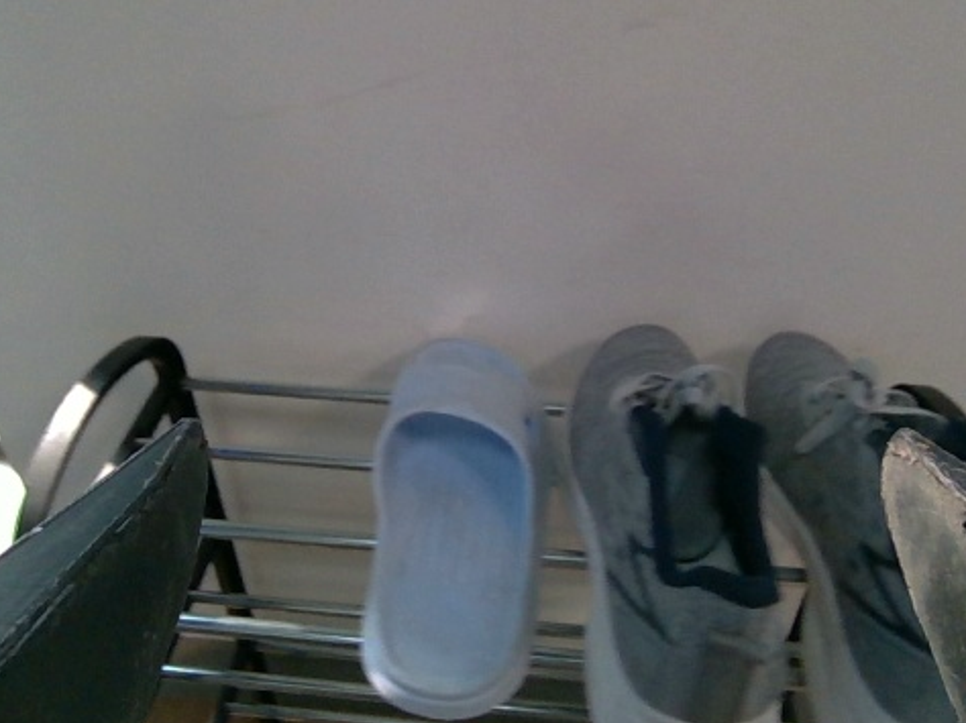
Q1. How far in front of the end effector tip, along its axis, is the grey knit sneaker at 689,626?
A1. That'd be 5.5 inches.

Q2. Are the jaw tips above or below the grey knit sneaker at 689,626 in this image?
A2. The jaw tips appear above the grey knit sneaker at 689,626 in the image.

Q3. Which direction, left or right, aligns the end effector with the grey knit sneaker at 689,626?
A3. Looks like right.

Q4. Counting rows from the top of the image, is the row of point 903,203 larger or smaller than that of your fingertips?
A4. The row number is smaller for point 903,203.

